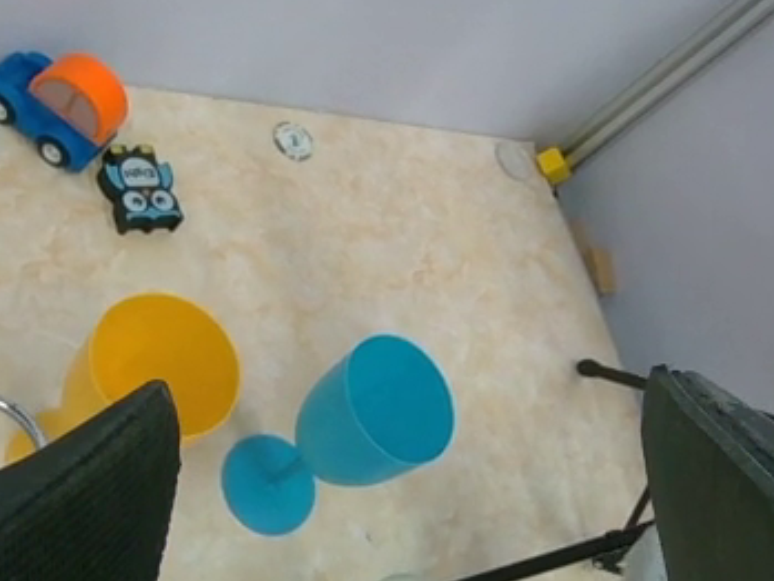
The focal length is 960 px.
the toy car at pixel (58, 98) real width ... 0.101 m
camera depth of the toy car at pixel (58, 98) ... 0.681 m
